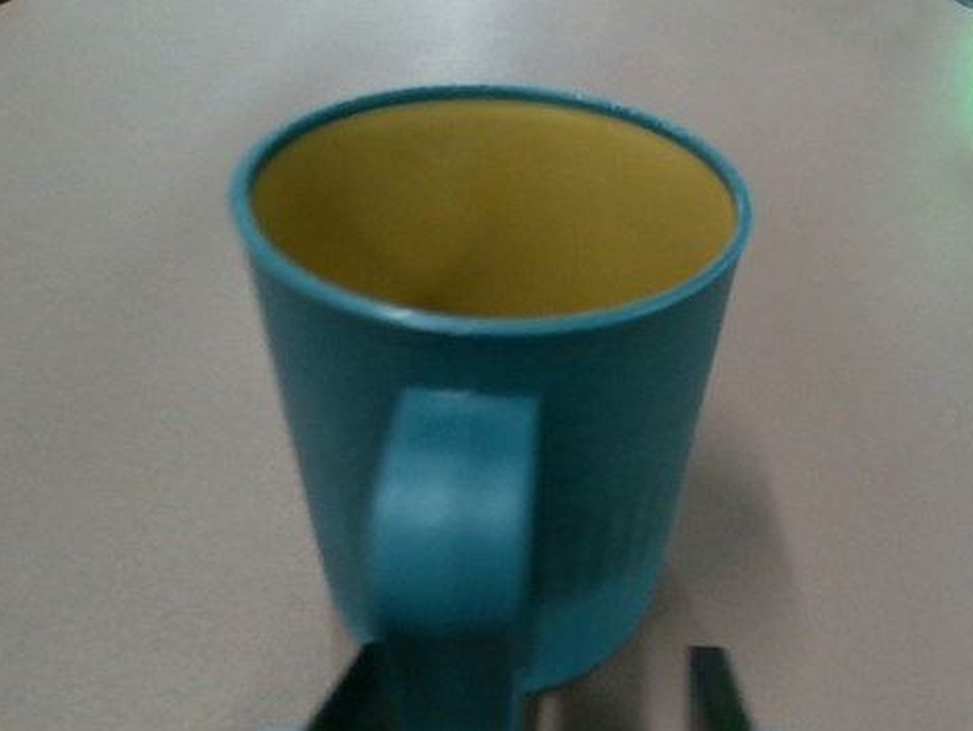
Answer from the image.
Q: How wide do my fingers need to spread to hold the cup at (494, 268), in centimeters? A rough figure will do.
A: I'd put it at 7 cm.
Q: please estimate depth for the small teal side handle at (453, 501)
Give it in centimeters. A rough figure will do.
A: Around 9 cm.
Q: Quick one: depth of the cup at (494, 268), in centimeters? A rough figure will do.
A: Its depth is about 17 cm.
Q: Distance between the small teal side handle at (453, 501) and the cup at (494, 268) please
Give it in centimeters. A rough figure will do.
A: Around 9 cm.
